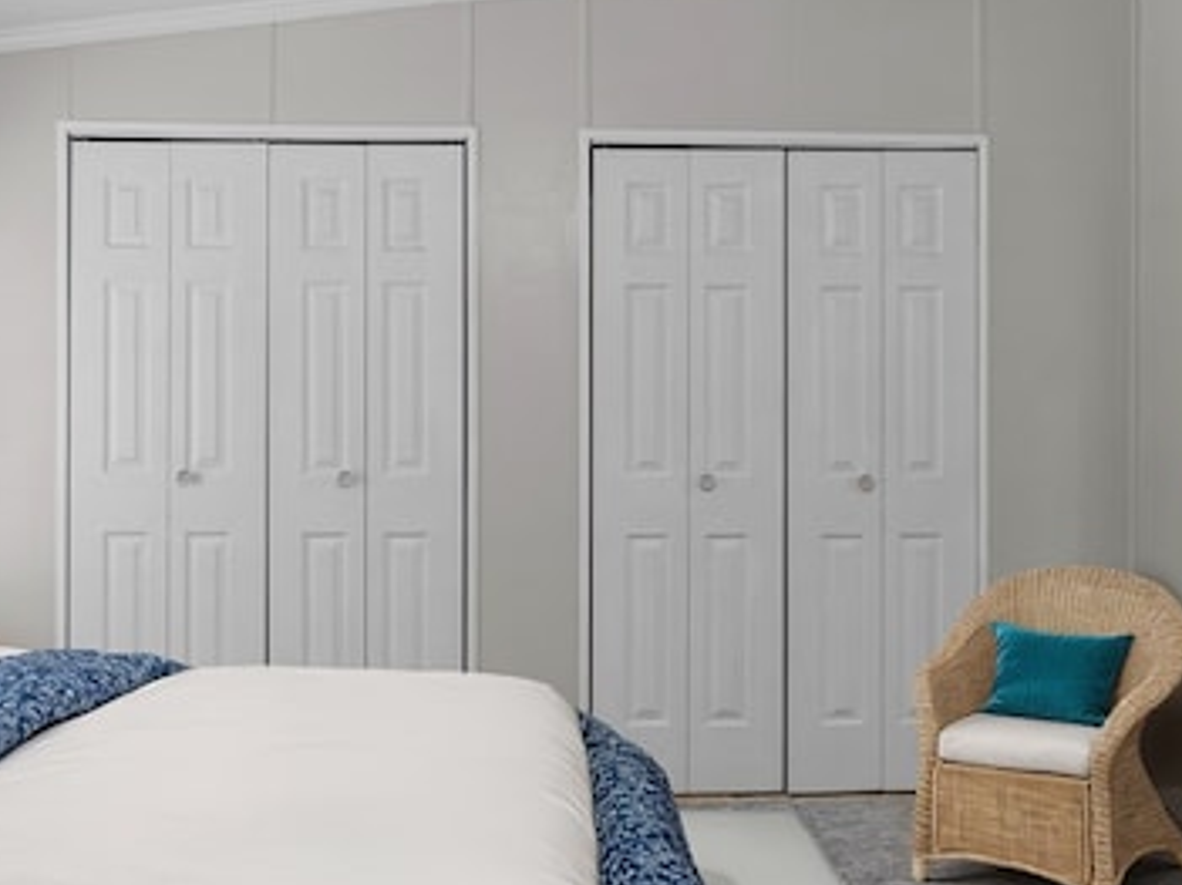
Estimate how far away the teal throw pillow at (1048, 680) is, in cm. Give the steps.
Edge pixels: (991, 633), (1132, 647)
True span: about 37.4 cm
Span in pixels = sqrt((1132 - 991)^2 + (647 - 633)^2) = 142 px
Focal length: about 1490 px
Distance from the camera = focal length * true span / span in pixels = 1490 * 37.4 / 142 = 392.4 cm
